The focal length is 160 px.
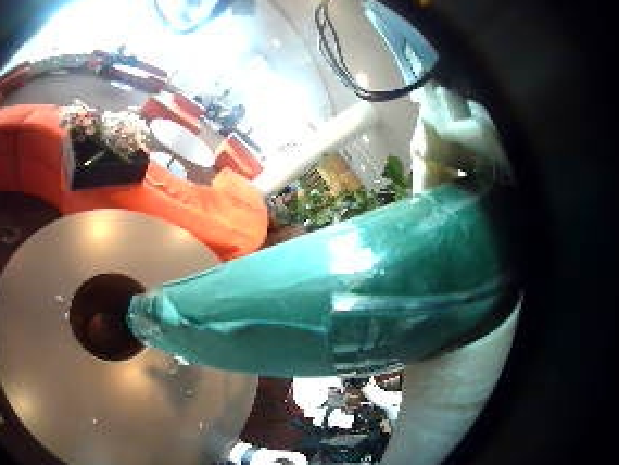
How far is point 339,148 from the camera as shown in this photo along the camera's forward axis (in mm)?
3109

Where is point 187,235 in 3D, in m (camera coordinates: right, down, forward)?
(-0.464, 0.001, 0.513)

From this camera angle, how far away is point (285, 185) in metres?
3.181

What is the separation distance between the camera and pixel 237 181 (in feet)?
7.513

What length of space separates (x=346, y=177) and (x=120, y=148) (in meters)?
6.225

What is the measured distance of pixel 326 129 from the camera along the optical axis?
9.433ft

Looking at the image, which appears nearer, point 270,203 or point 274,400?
point 274,400

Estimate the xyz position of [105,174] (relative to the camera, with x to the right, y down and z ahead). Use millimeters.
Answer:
(-746, -289, 281)

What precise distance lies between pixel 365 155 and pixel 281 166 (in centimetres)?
330.8

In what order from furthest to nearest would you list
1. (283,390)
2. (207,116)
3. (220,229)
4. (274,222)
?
1. (207,116)
2. (274,222)
3. (283,390)
4. (220,229)

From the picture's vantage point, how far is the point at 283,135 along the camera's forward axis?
14.378ft

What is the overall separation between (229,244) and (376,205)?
167.7cm

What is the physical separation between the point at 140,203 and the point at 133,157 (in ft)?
0.838

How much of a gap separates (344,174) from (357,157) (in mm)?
837

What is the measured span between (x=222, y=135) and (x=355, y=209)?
14.258ft

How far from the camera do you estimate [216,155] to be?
271.1 cm

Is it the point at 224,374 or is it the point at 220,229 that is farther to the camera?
the point at 220,229

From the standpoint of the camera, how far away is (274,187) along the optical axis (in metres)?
3.081

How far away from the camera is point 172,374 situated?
21.3cm

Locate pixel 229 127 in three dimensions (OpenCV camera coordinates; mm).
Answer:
(-1995, -3195, 3964)

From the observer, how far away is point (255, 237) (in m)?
1.796

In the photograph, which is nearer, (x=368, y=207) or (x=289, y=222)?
(x=368, y=207)

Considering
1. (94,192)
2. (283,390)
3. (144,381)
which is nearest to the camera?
(144,381)
